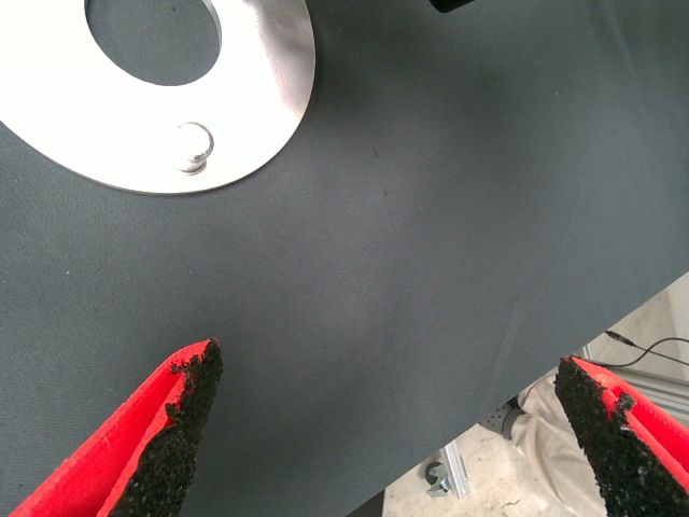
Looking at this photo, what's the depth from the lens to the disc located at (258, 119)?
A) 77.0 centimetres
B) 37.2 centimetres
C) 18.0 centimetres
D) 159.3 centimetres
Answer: C)
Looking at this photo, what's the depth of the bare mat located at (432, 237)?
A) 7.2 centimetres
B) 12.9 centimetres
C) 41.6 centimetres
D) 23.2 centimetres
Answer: D)
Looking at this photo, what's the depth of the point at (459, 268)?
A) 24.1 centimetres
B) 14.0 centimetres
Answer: A)
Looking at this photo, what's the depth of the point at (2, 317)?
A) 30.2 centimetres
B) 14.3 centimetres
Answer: B)
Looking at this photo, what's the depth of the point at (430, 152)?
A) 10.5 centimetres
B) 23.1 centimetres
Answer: B)
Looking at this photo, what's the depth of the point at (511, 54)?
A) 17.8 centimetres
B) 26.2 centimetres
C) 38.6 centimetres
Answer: B)
